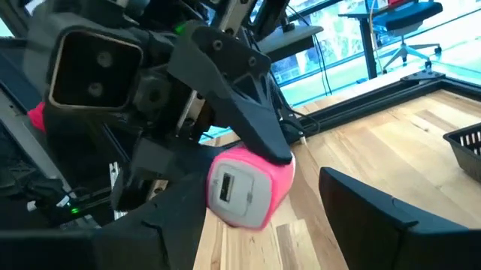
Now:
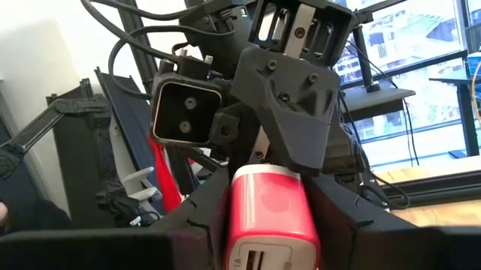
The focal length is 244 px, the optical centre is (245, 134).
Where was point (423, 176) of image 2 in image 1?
[330, 104]
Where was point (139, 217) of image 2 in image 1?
[66, 197]
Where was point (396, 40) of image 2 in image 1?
out of view
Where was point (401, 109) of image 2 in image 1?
[313, 46]
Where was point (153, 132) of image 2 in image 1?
moved
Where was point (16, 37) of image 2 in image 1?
out of view
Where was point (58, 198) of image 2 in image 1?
out of view
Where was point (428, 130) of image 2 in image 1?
[342, 64]
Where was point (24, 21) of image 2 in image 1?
out of view
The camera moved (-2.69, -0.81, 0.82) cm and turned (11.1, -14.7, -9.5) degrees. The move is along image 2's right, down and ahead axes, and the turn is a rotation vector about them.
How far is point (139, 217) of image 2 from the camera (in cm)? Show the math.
In image 1: (66, 197)
Lens distortion: small
Without the rotation = (66, 197) rotated by (-11.1, 14.7, 9.5) degrees = (131, 214)
Shift in x = 131 - 139 = -8 px, too small to triangulate
Depth by eye ≈ 69.9 cm
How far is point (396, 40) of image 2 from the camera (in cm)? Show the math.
In image 1: out of view, so can't triangulate
Depth by eye ≈ 291.2 cm
